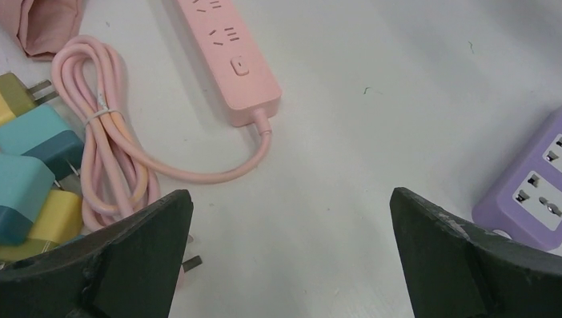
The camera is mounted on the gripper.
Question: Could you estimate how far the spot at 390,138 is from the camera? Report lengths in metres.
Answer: 0.284

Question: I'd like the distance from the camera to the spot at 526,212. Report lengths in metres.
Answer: 0.227

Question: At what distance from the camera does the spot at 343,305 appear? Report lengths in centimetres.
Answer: 22.2

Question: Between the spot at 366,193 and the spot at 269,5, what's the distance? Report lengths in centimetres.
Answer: 21.7

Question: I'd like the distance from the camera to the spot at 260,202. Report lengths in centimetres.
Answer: 25.1

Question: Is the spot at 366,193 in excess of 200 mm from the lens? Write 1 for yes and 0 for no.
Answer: 1

